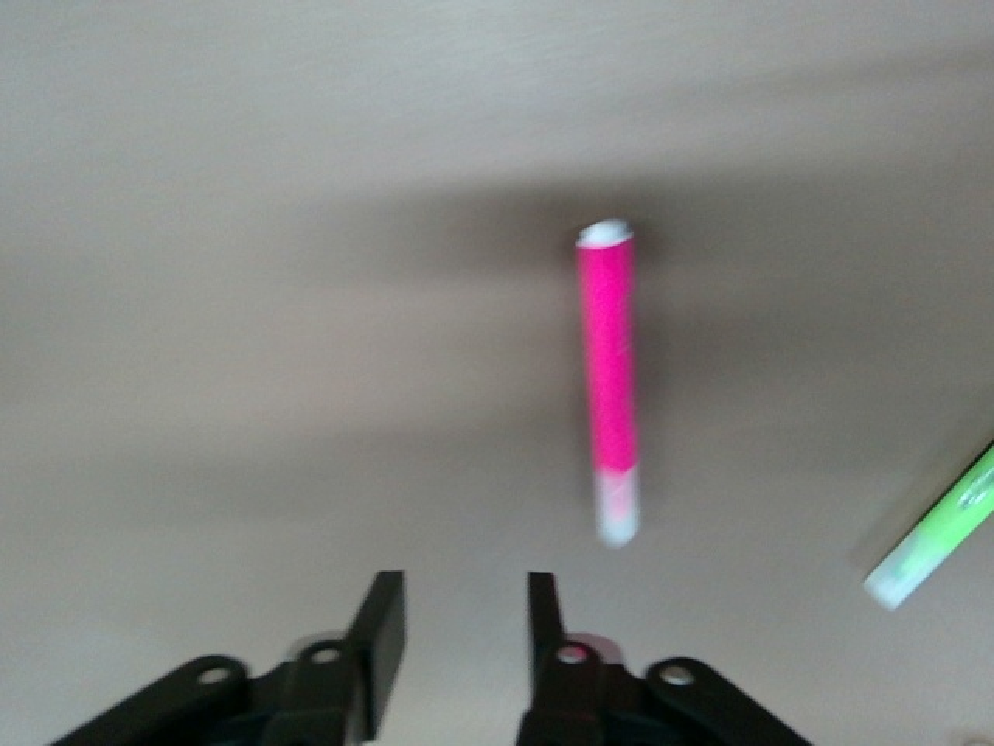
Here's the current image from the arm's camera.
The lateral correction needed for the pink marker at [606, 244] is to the right.
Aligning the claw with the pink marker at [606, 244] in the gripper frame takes 5 cm right and 10 cm up.
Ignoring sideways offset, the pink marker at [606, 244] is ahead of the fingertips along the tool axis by 5 cm.
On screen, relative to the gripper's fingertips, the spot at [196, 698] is lower.
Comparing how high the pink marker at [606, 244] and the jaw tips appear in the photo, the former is higher.
